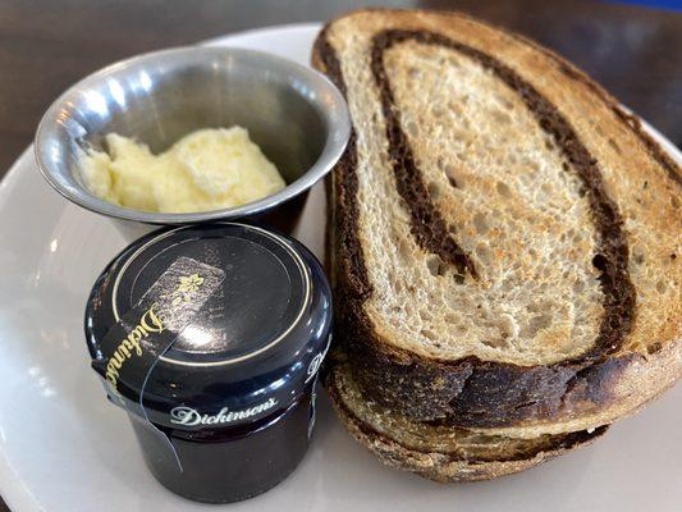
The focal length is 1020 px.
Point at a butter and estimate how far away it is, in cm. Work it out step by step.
Position in the image: (183, 173)
Opposite edges: (83, 176), (275, 170)
Apparent size = √((275 - 83)² + (176 - 170)²) = 192 px
Real size ≈ 4.0 cm
Distance from the camera = focal length × real size / apparent size = 1020 × 4.0 / 192 = 21.2 cm
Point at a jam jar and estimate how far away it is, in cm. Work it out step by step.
Position in the image: (214, 353)
Opposite edges: (196, 225), (234, 499)
Apparent size = √((234 - 196)² + (499 - 225)²) = 277 px
Real size ≈ 4.7 cm
Distance from the camera = focal length × real size / apparent size = 1020 × 4.7 / 277 = 17.3 cm
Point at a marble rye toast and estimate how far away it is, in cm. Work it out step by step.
Position in the image: (497, 233)
Opposite edges: (385, 10), (596, 425)
Apparent size = √((596 - 385)² + (425 - 10)²) = 466 px
Real size ≈ 9.7 cm
Distance from the camera = focal length × real size / apparent size = 1020 × 9.7 / 466 = 21.2 cm
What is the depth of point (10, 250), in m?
0.221
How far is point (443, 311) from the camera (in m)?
0.200
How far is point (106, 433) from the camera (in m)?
0.195
